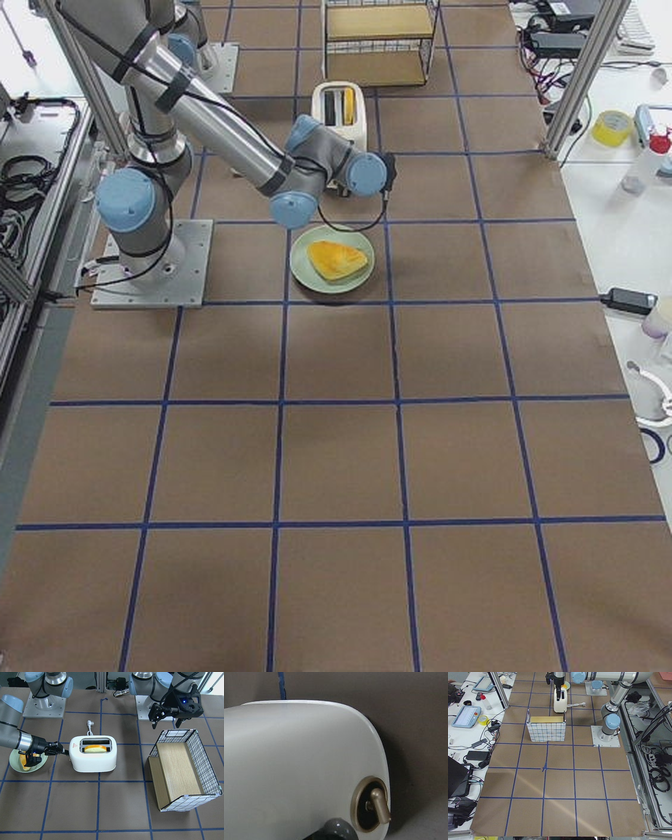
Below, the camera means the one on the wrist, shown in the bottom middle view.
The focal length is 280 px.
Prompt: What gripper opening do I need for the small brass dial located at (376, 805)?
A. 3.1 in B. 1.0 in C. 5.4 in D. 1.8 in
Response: B. 1.0 in

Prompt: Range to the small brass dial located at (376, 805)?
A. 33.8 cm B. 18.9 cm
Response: B. 18.9 cm

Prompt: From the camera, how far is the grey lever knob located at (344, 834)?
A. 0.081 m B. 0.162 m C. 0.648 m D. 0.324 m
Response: B. 0.162 m

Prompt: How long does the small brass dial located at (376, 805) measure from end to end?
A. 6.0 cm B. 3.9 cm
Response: B. 3.9 cm

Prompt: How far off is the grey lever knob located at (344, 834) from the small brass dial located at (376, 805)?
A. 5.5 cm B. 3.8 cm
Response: B. 3.8 cm

